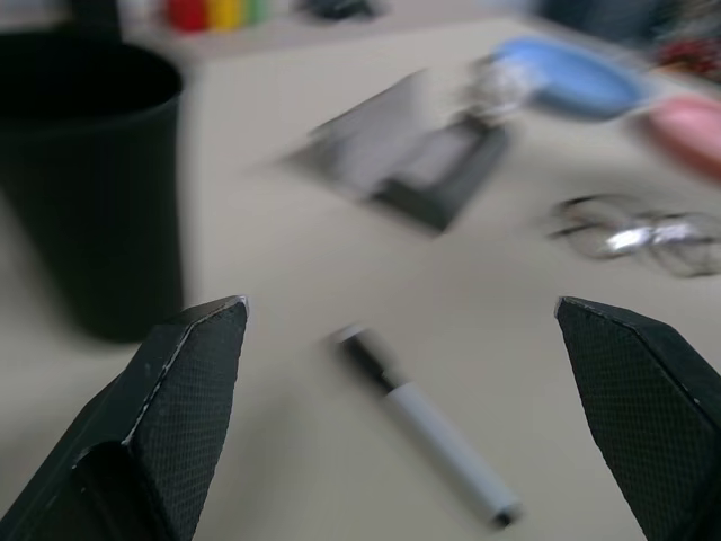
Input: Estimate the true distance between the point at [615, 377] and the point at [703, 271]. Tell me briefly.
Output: Roughly 31.1 cm in a straight line.
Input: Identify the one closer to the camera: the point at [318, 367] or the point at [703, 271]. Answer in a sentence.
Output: That would be the point at [318, 367].
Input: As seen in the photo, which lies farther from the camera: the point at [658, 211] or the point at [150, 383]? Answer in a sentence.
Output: The point at [658, 211] is farther.
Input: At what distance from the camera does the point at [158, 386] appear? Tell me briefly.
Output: 6.2 cm, roughly.
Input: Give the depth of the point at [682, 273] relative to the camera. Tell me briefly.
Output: Approximately 30.8 cm.
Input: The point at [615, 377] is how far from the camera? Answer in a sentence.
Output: It's 7.9 cm away.
